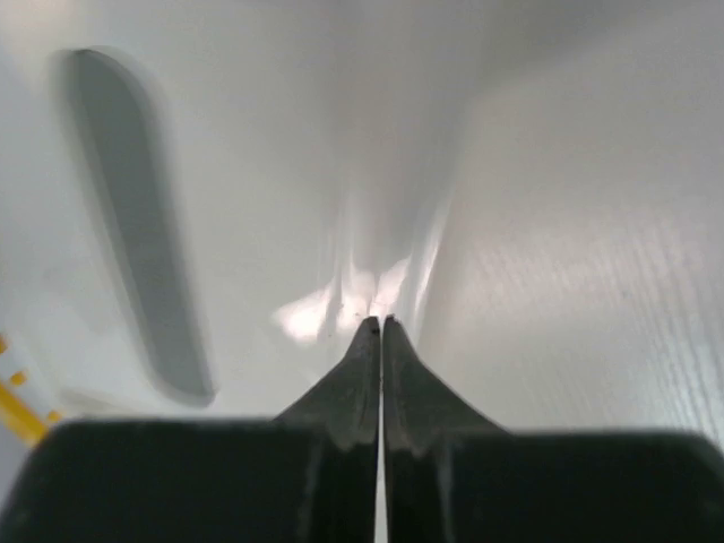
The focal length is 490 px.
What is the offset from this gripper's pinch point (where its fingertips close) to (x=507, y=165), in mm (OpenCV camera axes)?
(43, -53, 15)

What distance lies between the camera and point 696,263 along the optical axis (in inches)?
6.14

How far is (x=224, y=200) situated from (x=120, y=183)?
0.220 ft

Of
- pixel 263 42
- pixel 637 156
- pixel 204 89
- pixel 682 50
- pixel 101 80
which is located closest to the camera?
pixel 682 50

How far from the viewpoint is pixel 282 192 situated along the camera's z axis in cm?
20.7

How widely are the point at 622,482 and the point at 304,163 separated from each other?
17.6cm

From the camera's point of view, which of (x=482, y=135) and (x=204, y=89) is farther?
(x=204, y=89)

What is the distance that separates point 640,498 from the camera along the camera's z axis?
30mm

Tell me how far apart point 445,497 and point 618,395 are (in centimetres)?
21.1

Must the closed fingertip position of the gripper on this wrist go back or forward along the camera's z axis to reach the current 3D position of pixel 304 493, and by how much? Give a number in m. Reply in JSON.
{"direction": "back", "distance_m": 0.117}

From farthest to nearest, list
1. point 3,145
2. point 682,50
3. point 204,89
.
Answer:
point 3,145
point 204,89
point 682,50

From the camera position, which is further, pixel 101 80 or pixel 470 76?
pixel 101 80

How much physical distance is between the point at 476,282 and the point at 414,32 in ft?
0.32

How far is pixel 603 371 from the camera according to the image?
0.673ft

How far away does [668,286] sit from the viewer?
0.17m

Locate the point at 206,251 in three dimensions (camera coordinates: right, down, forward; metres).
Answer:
(-0.079, -0.010, 0.253)

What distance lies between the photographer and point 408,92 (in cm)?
16.0

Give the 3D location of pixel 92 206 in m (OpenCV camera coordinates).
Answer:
(-0.148, -0.036, 0.275)

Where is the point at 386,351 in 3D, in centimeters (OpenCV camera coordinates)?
(0.6, 1.8, 11.2)

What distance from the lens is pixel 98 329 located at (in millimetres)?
355

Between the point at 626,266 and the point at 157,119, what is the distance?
199 millimetres

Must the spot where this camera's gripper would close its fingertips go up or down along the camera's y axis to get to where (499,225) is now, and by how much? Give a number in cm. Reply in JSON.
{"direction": "up", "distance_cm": 3.4}

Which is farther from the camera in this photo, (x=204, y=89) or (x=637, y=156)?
(x=204, y=89)

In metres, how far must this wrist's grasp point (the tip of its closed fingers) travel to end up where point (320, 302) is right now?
0.09

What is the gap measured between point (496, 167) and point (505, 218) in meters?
0.02

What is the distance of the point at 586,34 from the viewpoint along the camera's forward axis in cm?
13.4

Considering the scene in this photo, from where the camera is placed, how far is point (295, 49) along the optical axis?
16.8cm
